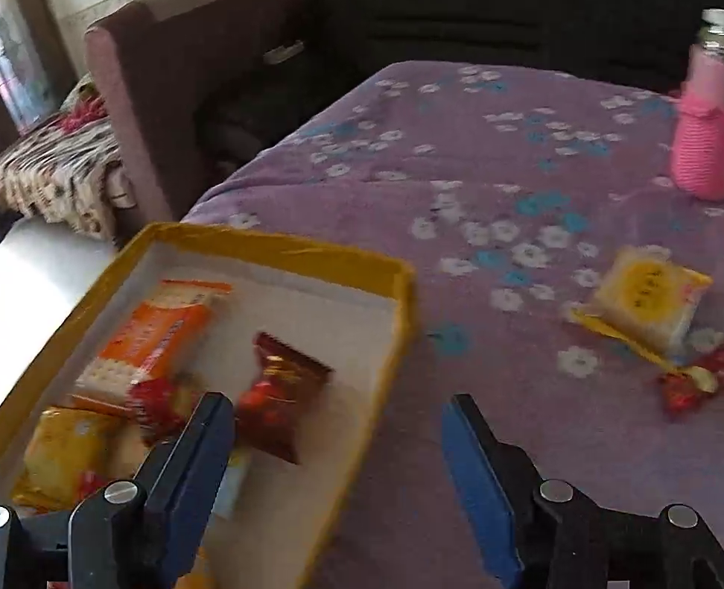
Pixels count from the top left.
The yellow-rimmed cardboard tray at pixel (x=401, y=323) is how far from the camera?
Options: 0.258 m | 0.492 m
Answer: 0.258 m
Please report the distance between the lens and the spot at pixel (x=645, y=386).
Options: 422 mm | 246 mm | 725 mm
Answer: 246 mm
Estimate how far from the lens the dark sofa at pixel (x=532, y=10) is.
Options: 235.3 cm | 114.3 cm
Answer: 114.3 cm
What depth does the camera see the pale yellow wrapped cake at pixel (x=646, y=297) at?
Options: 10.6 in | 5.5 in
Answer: 10.6 in
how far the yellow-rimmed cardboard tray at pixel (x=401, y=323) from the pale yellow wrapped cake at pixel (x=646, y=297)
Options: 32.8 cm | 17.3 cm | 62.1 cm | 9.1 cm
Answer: 17.3 cm
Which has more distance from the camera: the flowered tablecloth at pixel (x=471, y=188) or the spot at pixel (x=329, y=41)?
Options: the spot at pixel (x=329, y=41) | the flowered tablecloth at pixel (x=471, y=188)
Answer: the spot at pixel (x=329, y=41)
